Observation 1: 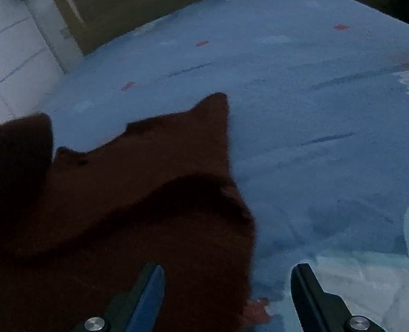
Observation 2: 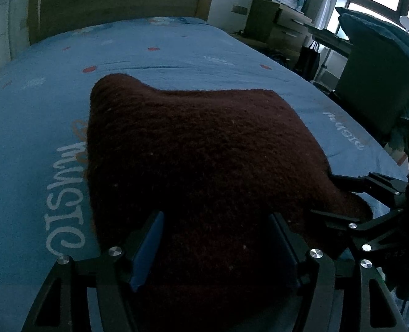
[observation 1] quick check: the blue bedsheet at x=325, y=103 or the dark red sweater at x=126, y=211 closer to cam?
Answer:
the dark red sweater
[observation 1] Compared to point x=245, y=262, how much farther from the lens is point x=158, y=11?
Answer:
133.8 centimeters
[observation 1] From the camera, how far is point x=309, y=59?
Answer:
47.5 centimeters
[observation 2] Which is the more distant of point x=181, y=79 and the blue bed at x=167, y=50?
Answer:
the blue bed at x=167, y=50
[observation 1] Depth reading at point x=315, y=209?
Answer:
23.9 centimeters
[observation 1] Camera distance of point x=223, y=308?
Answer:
19.1 centimeters
